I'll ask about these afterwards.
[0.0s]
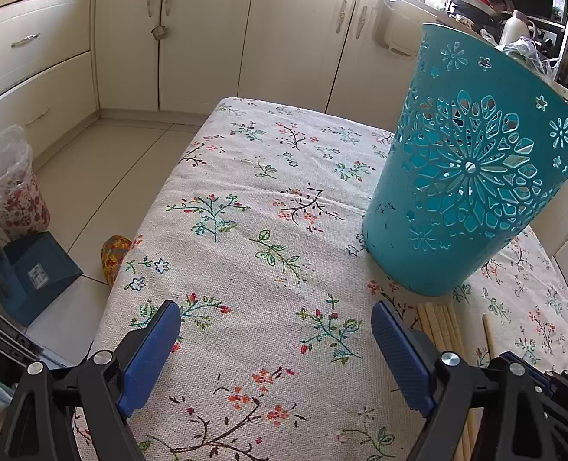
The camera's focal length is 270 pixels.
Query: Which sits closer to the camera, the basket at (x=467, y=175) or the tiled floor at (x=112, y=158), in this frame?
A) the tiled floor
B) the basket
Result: B)
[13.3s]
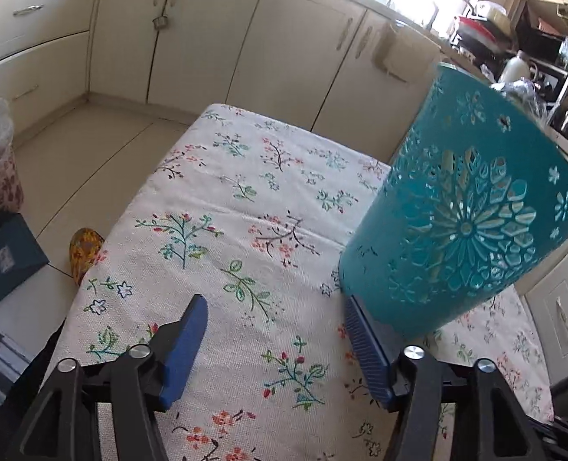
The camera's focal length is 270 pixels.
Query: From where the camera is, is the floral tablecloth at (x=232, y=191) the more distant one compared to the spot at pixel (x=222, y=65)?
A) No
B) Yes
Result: A)
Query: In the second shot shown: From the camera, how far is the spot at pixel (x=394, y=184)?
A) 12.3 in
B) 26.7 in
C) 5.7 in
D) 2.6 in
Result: C)
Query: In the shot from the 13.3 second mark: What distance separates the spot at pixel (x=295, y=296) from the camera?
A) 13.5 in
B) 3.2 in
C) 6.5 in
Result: C)
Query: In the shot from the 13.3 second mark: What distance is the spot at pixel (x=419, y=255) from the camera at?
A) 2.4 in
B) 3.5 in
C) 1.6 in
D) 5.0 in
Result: D)
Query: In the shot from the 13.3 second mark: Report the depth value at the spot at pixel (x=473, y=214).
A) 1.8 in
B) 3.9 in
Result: B)
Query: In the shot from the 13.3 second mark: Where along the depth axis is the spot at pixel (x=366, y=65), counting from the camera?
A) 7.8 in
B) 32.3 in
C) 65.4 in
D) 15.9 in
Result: B)
